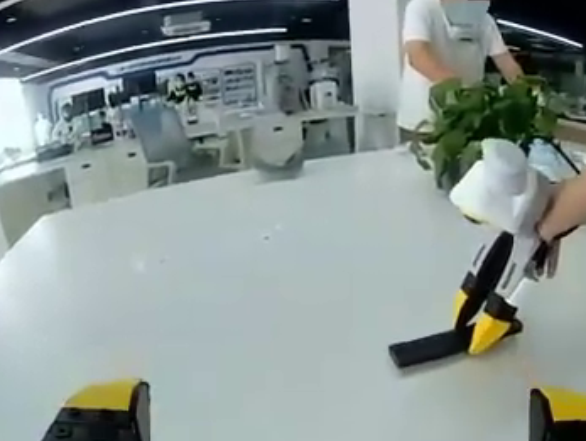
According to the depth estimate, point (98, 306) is 48.1 cm from the camera.
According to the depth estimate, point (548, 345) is 29.5 cm from the camera.
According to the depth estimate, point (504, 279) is 28.7 cm from the camera.
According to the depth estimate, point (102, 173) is 238.8 cm from the camera.
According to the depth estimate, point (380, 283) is 47.1 cm from the camera.
